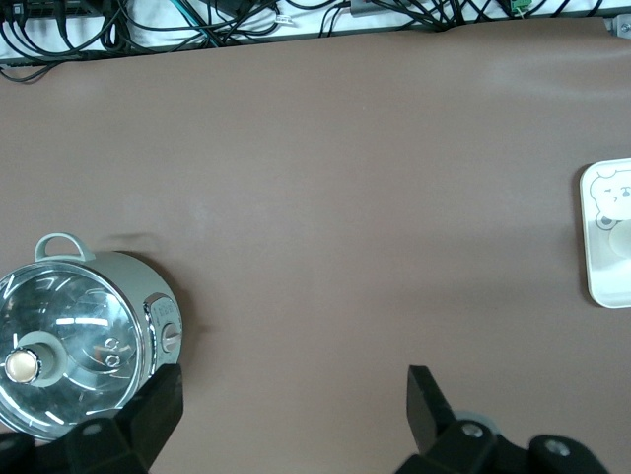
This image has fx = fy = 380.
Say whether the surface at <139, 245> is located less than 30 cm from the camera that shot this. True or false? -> false
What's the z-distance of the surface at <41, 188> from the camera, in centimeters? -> 63.5 cm
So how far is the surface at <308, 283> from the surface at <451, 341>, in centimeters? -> 24.1 cm
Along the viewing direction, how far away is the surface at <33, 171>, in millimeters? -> 635 mm
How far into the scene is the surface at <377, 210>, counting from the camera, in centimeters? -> 59.8 cm
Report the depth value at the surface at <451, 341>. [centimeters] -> 59.6 cm
